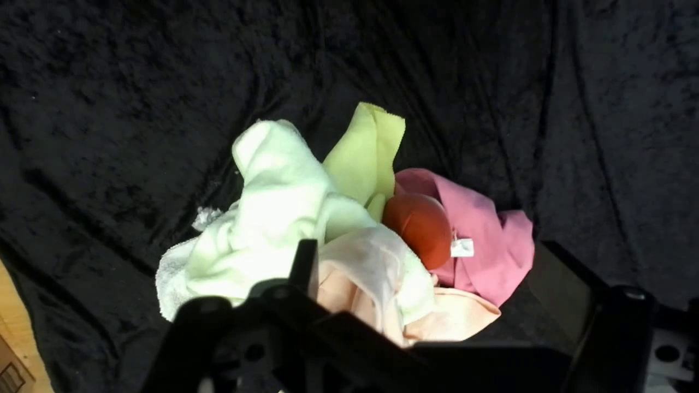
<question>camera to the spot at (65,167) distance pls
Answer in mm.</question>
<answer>436 mm.</answer>
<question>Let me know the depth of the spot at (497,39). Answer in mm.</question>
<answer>410 mm.</answer>
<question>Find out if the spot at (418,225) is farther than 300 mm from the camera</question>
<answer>Yes.</answer>
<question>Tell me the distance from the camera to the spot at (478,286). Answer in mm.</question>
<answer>446 mm.</answer>
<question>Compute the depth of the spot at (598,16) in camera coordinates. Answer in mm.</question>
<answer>406 mm.</answer>
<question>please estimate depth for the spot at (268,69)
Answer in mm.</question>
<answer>410 mm.</answer>
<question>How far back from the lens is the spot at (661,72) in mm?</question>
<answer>430 mm.</answer>
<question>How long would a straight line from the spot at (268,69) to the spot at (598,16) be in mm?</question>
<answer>340 mm.</answer>
